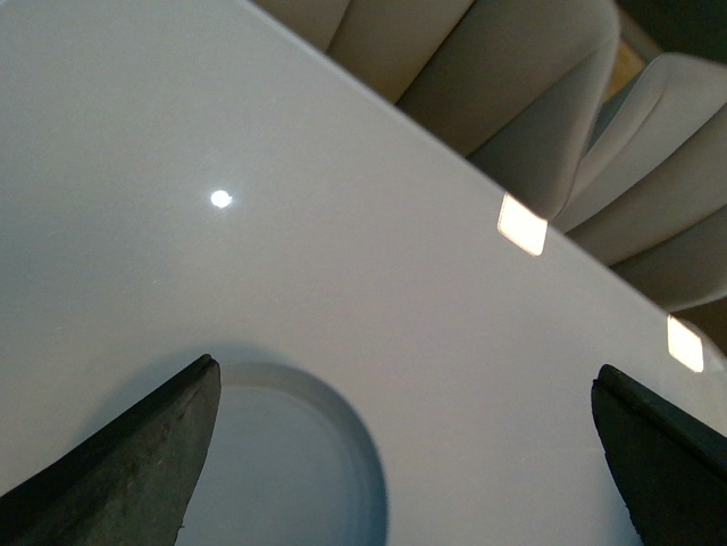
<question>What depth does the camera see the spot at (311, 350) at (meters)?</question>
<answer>That's 0.359 m.</answer>
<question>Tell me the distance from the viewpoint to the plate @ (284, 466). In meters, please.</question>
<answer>Looks like 0.314 m.</answer>
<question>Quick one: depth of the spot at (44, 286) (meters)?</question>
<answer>Looks like 0.291 m.</answer>
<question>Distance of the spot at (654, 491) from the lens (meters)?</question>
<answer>It's about 0.081 m away.</answer>
